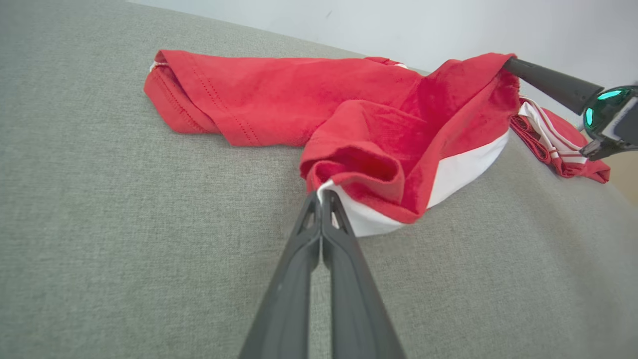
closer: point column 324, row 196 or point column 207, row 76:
point column 324, row 196
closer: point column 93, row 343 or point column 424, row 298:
point column 93, row 343
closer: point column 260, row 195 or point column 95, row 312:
point column 95, row 312
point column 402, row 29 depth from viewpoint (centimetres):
54.9
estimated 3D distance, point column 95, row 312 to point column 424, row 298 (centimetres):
18.0
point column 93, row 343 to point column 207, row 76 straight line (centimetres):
16.1
